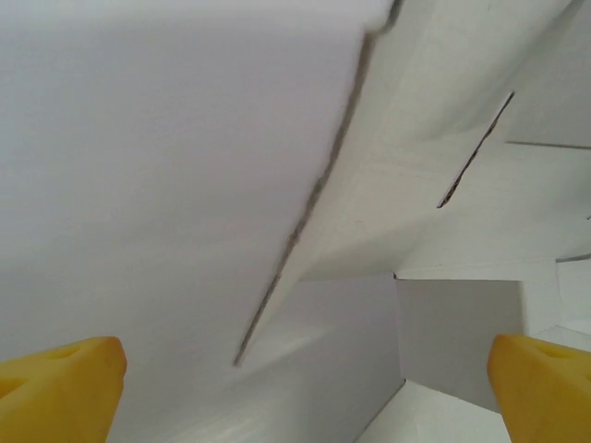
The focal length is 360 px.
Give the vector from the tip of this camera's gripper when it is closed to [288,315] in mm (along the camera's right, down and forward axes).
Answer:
(-4, 9, 74)

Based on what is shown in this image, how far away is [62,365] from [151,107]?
0.455 ft

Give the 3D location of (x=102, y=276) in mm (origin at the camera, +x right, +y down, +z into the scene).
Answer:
(-78, 23, 148)

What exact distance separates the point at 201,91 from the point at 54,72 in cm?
6.9

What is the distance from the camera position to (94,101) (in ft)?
0.56

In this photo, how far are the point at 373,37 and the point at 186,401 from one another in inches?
9.71

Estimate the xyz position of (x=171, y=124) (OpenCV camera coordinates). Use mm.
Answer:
(-61, -49, 181)

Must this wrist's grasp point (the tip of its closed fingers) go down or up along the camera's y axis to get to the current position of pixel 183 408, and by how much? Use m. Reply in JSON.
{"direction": "down", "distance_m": 0.039}

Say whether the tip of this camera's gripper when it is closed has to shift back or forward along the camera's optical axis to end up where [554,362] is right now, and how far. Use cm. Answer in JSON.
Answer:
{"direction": "back", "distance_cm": 2.0}

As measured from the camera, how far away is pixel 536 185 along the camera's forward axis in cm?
24.2

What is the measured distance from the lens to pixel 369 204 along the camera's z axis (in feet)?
0.65

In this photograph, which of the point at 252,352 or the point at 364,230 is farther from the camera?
the point at 364,230

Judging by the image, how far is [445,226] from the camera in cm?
21.0

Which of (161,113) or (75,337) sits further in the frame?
(161,113)

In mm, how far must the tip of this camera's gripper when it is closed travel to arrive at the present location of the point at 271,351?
71

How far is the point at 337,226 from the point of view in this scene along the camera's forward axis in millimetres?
188

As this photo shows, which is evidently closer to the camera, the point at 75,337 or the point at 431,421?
the point at 75,337

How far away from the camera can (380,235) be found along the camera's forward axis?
0.19 meters

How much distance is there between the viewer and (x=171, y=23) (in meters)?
0.20

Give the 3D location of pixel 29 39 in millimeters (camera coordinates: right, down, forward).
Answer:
(-127, -87, 172)

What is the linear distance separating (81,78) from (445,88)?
0.22 m

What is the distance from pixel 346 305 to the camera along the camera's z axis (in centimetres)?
17.7

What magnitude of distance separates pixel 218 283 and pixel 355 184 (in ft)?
0.30

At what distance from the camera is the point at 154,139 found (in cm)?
17.5

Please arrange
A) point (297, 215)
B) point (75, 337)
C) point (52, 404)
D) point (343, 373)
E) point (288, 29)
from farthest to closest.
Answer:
point (288, 29) → point (297, 215) → point (343, 373) → point (75, 337) → point (52, 404)

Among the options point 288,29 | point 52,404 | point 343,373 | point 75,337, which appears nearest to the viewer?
point 52,404
